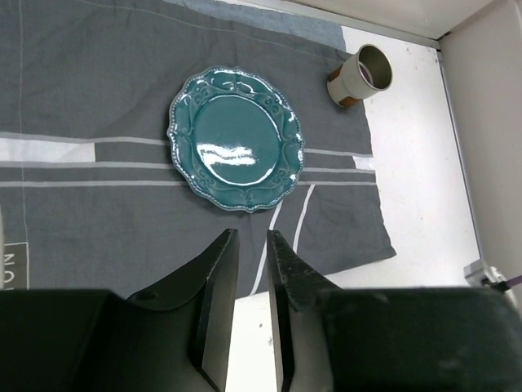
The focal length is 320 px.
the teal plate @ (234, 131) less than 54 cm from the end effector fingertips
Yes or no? Yes
